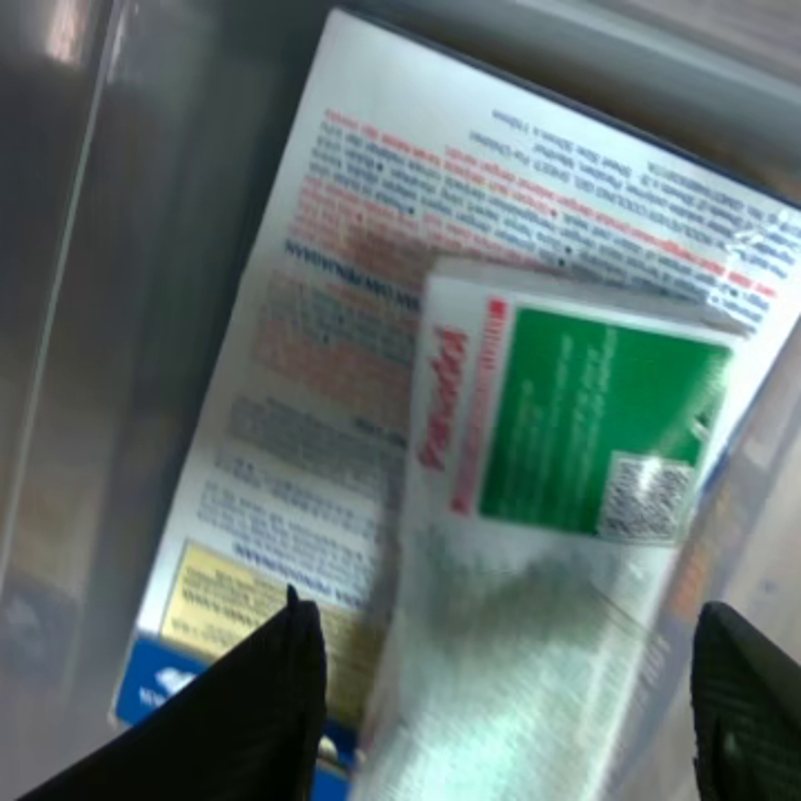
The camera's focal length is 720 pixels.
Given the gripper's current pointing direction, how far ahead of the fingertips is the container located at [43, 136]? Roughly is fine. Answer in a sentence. Only counting the approach direction, the container located at [43, 136] is forward of the fingertip plane by 11 cm.
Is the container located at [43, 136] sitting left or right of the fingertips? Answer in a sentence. In the photo, the container located at [43, 136] is found to the left of the gripper.
